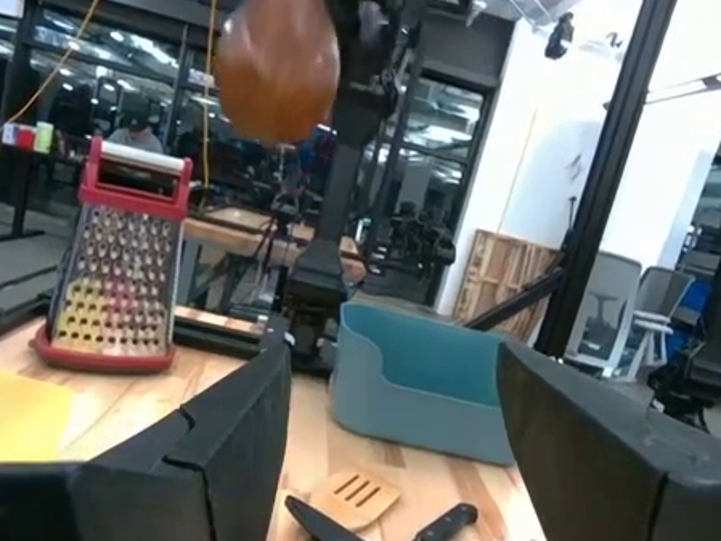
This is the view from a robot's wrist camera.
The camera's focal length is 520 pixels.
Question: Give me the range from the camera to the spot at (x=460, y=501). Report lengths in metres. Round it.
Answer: 0.52 metres

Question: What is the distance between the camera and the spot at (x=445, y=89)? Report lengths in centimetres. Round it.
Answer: 491 centimetres

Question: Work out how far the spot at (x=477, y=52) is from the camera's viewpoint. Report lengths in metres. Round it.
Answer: 4.82 metres

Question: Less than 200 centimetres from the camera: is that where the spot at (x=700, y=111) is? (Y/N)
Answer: N

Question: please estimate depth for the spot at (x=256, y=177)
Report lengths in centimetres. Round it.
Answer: 448 centimetres

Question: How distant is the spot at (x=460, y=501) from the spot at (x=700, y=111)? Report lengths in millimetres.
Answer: 4520 millimetres

